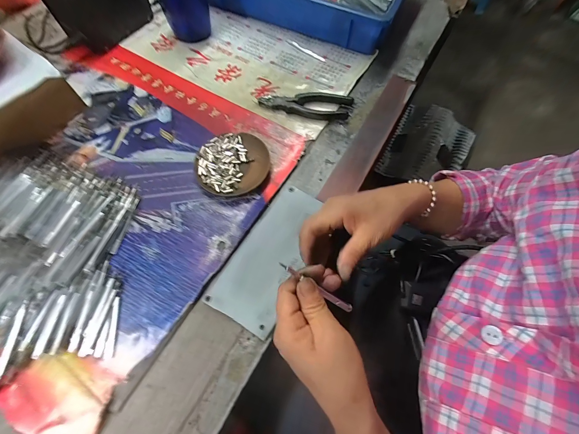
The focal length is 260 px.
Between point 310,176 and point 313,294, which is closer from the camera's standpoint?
point 313,294

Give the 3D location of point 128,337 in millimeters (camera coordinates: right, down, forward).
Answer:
(-194, 145, 311)

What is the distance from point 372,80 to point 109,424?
637 millimetres

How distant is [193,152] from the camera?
420mm

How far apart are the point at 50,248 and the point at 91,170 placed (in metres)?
0.13

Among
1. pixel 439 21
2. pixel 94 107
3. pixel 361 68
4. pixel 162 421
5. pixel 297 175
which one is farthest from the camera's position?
pixel 439 21

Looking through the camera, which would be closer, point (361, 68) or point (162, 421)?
point (162, 421)

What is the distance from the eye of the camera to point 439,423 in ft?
0.66

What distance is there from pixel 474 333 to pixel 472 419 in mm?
63

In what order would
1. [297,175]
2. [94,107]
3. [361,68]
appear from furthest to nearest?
[361,68], [94,107], [297,175]

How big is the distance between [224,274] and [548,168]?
381 mm

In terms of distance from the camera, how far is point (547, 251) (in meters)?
0.20

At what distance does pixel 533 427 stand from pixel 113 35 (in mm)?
800

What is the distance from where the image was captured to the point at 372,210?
0.27 meters

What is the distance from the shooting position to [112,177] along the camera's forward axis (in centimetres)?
39.4

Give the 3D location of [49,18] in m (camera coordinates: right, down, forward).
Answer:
(-0.481, -0.397, 0.516)

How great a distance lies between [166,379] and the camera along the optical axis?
11.59 inches

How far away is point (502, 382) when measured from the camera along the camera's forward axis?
0.19 metres

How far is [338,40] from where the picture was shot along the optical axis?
22.84 inches

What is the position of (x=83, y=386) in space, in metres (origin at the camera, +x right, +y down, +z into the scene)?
(-0.230, 0.190, 0.287)

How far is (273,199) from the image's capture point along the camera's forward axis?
0.39 meters

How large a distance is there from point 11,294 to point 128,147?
24.7 centimetres

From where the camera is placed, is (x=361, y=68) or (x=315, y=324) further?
(x=361, y=68)
